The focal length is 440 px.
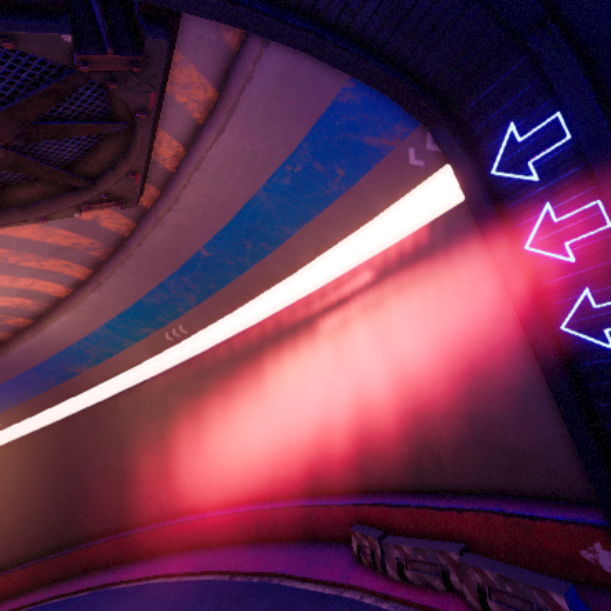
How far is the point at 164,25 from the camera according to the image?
20.6 ft

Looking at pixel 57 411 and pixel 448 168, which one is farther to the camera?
pixel 57 411

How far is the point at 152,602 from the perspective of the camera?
54.9 feet

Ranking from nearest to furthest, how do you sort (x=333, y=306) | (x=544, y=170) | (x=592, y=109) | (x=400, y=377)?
(x=592, y=109) → (x=544, y=170) → (x=400, y=377) → (x=333, y=306)

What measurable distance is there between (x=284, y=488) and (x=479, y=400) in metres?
9.66

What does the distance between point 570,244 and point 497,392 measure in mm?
3890

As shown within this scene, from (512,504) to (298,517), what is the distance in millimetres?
8412

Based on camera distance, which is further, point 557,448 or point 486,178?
point 557,448

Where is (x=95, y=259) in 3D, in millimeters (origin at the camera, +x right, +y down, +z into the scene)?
(-6862, -1530, 15445)

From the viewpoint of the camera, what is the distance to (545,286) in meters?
6.96

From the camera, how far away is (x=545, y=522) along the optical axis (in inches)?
327

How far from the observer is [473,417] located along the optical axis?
9863mm

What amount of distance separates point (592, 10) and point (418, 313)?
6602 mm

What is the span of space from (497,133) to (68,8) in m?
6.36

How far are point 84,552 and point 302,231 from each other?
21353 mm

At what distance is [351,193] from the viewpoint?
1031 cm

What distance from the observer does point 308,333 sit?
551 inches

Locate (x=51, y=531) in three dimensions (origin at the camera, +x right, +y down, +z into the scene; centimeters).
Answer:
(-1323, 1193, 2513)

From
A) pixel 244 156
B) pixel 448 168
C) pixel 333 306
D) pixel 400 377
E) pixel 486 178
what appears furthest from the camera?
pixel 333 306

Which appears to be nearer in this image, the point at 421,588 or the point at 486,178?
the point at 486,178

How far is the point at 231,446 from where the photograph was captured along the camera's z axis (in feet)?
60.3

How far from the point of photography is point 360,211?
34.3 feet

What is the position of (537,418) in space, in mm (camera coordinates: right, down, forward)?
(4667, 2269, 8464)
